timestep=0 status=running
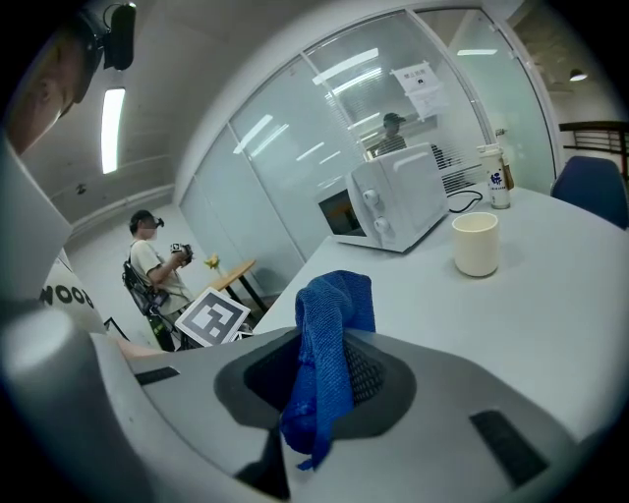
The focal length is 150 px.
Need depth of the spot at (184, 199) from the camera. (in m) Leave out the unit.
2.15
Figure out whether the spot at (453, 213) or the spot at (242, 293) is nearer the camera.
spot at (453, 213)
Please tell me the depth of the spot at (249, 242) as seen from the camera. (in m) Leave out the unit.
1.96
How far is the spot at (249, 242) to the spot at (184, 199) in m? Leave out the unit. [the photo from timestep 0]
1.78
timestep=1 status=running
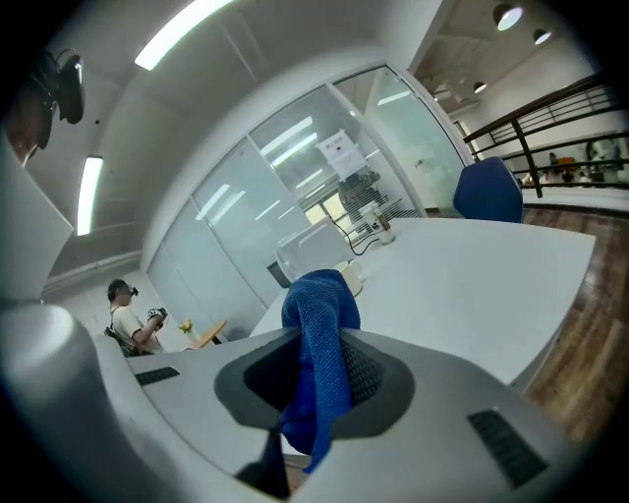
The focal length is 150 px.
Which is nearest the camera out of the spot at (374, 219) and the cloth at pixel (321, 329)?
cloth at pixel (321, 329)
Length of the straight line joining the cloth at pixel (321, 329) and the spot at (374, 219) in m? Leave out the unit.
0.58
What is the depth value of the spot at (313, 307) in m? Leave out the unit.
0.09
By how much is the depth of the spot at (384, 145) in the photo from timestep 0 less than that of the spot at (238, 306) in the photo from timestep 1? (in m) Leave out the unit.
0.84
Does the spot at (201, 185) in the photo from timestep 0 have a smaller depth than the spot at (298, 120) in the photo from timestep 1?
no
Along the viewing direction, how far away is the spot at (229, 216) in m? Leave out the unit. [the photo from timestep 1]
1.59
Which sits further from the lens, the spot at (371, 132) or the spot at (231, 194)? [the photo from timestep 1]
spot at (231, 194)
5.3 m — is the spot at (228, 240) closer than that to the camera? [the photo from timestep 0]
yes
